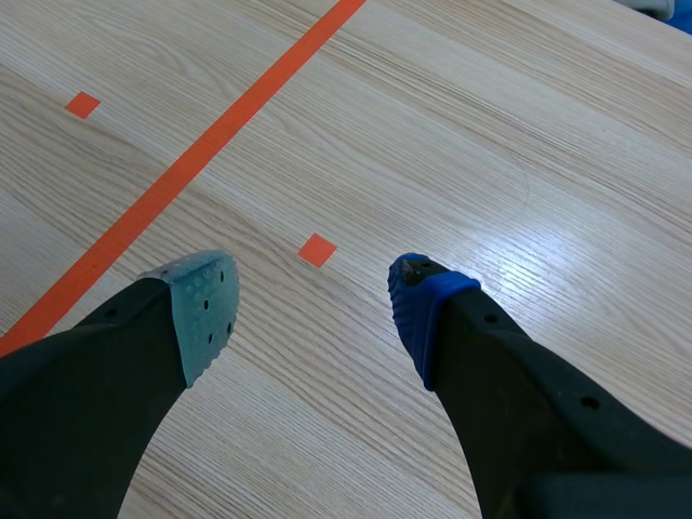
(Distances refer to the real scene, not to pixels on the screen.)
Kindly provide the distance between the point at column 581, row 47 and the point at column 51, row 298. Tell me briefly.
Roughly 487 mm in a straight line.

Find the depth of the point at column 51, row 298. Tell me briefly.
264 mm or so.

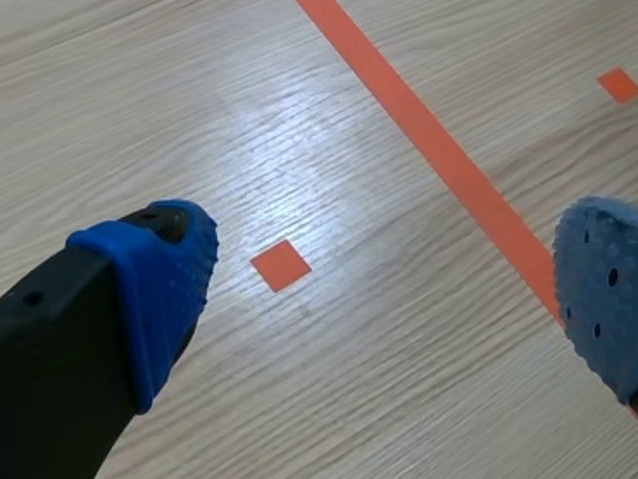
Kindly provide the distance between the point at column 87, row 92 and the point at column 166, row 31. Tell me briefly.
Roughly 55 mm in a straight line.

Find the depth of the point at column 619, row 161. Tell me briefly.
336 mm or so.

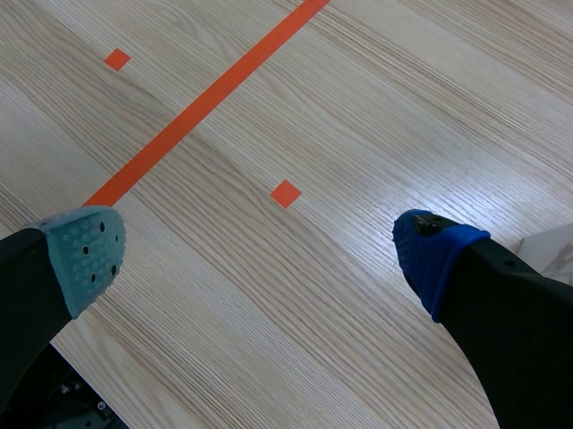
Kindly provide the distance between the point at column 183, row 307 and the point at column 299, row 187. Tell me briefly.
Roughly 137 mm in a straight line.

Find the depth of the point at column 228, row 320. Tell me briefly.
273 mm or so.

